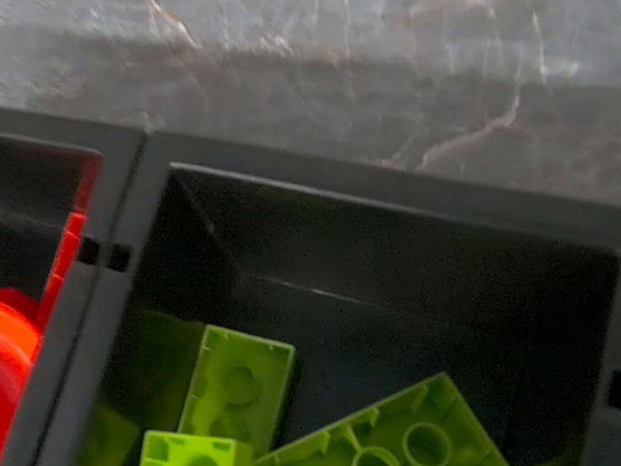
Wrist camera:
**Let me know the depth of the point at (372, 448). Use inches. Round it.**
about 6 inches

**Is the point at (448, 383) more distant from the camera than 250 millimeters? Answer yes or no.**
no

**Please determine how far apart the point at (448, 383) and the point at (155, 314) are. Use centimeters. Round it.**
about 9 centimeters

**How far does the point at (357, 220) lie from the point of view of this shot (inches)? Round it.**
about 6 inches

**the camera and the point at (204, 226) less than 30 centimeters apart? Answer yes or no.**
yes

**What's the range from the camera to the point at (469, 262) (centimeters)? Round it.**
about 15 centimeters

